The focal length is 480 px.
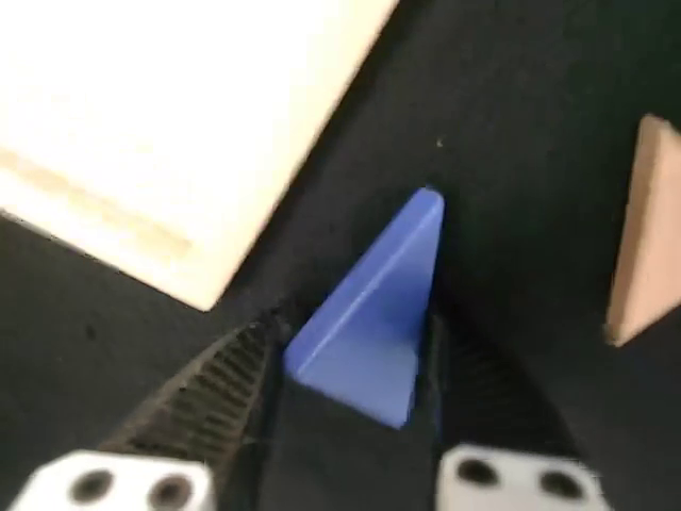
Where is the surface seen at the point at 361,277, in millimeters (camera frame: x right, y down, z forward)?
(2, 5, 104)

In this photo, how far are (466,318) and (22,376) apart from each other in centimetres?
11.7

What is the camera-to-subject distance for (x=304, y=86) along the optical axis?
8.8cm

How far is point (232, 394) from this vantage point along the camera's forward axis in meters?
0.095

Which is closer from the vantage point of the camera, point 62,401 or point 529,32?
point 529,32

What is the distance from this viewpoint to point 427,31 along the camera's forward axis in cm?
8.4

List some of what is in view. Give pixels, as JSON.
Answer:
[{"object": "dark blue triangle", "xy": [375, 303]}]

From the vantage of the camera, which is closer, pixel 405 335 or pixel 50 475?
pixel 50 475

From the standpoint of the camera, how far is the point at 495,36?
0.276 ft

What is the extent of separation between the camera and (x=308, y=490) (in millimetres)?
147

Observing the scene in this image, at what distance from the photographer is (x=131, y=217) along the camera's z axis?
0.334ft

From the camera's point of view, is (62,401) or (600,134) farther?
(62,401)

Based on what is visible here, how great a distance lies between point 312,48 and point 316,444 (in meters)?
0.105

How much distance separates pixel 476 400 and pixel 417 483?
0.068 meters

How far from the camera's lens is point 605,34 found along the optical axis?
83 millimetres

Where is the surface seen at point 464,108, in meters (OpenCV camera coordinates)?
(0.021, -0.028, 0.090)

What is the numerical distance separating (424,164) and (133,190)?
6.0 cm

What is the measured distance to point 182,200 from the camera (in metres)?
0.100
